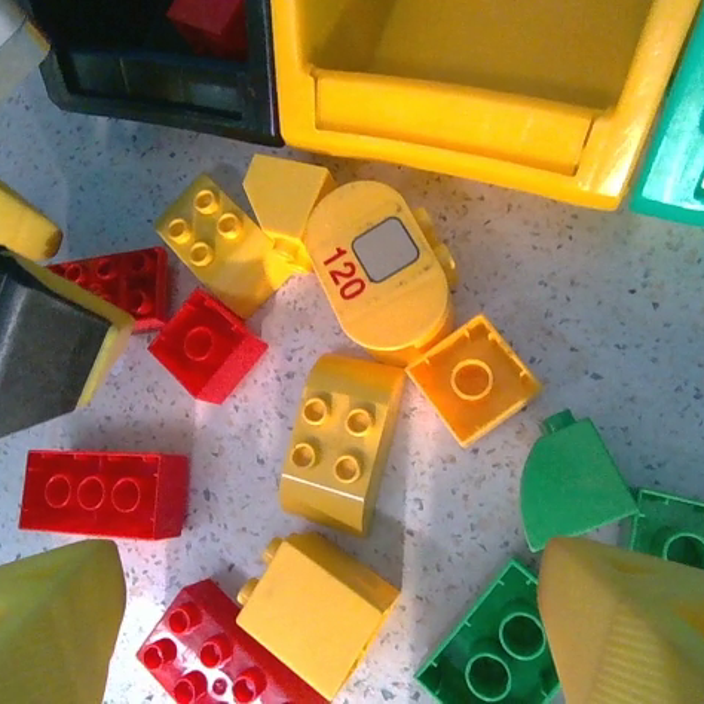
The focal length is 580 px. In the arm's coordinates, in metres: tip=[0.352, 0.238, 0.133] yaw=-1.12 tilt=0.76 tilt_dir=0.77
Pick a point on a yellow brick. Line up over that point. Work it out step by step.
Yellow brick: pixel (320, 615)
Going straight down, the gripper lands at: (427, 532)
Offset right in the picture ≈ -0.030 m
Offset up in the picture ≈ -0.023 m
Picture right, in the arm's axes = (cos(yaw), sin(yaw)) = (cos(-1.12), sin(-1.12)) = (0.436, -0.900)
Picture up, in the arm's axes = (-sin(yaw), cos(yaw)) = (0.900, 0.436)
Move = offset right × picture right + offset up × picture up = -0.030 × (0.436, -0.900) + (-0.023) × (0.900, 0.436) = (-0.034, 0.017) m
New position = tip + move = (0.352, 0.238) + (-0.034, 0.017) = (0.318, 0.255) m
Distance to move = √((-0.034)² + 0.017²) = 0.038 m
Lined up already (within 0.02 m)? 0.038 ≥ 0.02, so no
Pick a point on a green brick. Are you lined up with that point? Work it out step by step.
Green brick: pixel (490, 660)
Going straight down, the gripper lands at: (427, 532)
Offset right in the picture ≈ 0.019 m
Offset up in the picture ≈ -0.036 m
Picture right, in the arm's axes = (cos(yaw), sin(yaw)) = (cos(-1.12), sin(-1.12)) = (0.436, -0.900)
Picture up, in the arm's axes = (-sin(yaw), cos(yaw)) = (0.900, 0.436)
Move = offset right × picture right + offset up × picture up = 0.019 × (0.436, -0.900) + (-0.036) × (0.900, 0.436) = (-0.024, -0.033) m
New position = tip + move = (0.352, 0.238) + (-0.024, -0.033) = (0.328, 0.205) m
Distance to move = √((-0.024)² + (-0.033)²) = 0.041 m
Lined up (within 0.02 m)? 0.041 ≥ 0.02, so no
